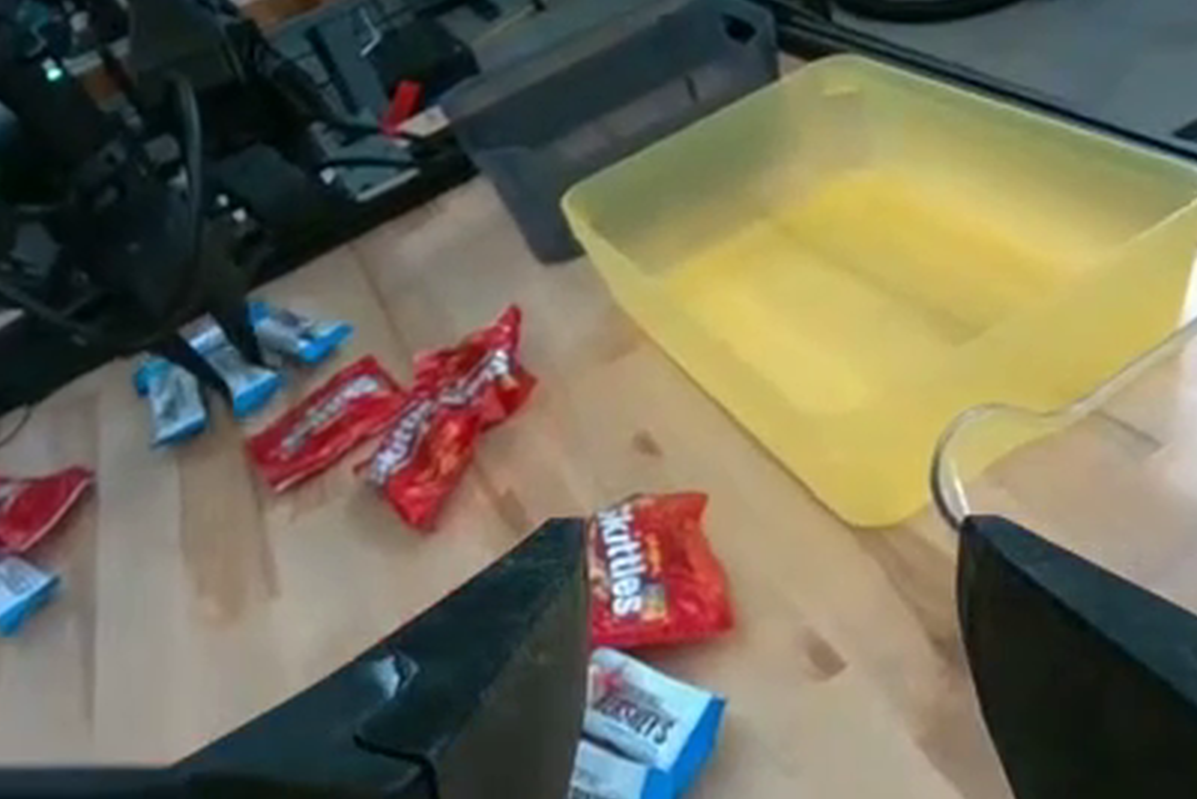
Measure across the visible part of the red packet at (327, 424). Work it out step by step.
True span ≈ 7.4 cm
Edge pixels: (260, 475), (390, 378)
Span in the image = √((390 − 260)² + (475 − 378)²) = 162 px
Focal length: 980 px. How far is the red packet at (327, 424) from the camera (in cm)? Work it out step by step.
Distance = focal length × true span ÷ span in the image = 980 × 7.4 ÷ 162 = 44.8 cm
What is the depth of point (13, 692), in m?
0.39
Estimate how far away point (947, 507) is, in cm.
33.0
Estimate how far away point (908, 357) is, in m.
0.41
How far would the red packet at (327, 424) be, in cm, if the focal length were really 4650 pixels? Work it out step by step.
Distance = focal length × true span ÷ span in the image = 4650 × 7.4 ÷ 162 = 212.4 cm
